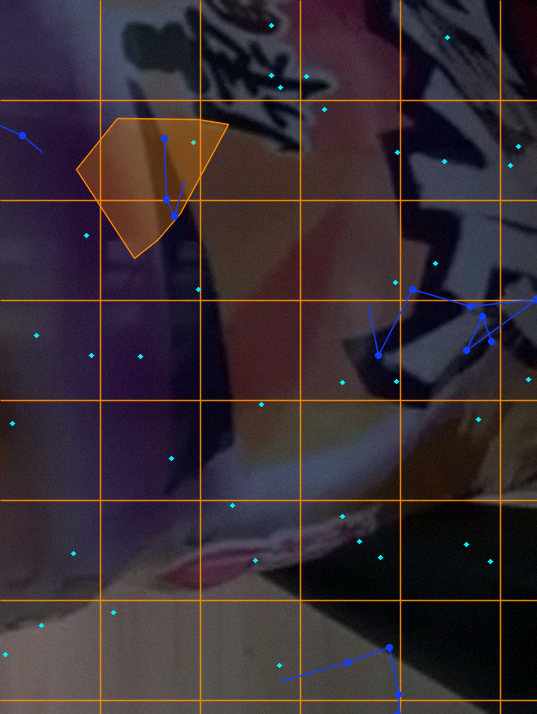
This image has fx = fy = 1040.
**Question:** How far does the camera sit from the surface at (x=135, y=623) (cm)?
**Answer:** 38.1

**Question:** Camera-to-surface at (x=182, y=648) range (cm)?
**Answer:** 35.5

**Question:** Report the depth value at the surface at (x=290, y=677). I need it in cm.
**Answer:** 30.6

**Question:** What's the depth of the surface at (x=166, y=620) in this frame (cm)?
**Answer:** 36.2

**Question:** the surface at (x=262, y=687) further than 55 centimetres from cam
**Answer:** Nope

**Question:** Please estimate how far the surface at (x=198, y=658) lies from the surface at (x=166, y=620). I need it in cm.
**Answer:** 2.2

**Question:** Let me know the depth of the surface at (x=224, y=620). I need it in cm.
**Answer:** 33.3

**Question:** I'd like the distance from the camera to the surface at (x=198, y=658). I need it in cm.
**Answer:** 34.6

